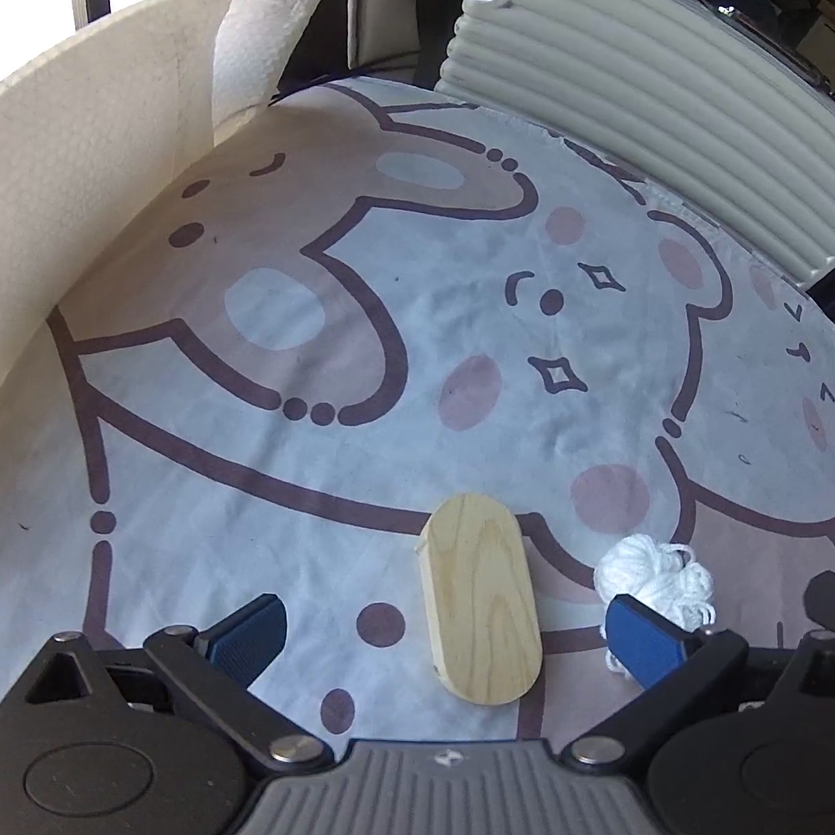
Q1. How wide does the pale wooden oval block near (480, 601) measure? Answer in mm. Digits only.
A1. 46

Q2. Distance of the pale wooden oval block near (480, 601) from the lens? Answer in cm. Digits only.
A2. 21.0

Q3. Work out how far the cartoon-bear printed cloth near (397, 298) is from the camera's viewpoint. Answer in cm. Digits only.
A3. 27.9

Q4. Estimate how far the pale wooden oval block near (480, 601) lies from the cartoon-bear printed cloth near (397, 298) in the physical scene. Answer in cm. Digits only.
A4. 17.5

